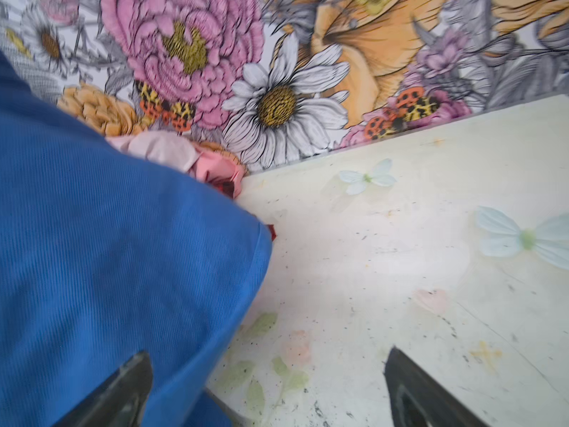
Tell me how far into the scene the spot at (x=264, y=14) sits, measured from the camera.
47.4 centimetres, roughly.
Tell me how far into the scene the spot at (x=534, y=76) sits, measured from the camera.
49.6 centimetres, roughly.
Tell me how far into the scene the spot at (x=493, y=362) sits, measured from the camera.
24.4 centimetres, roughly.
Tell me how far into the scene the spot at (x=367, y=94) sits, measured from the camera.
54.3 centimetres, roughly.
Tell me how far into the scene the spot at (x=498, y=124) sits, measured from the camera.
47.2 centimetres, roughly.
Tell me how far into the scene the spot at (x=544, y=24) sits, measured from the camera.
44.8 centimetres, roughly.
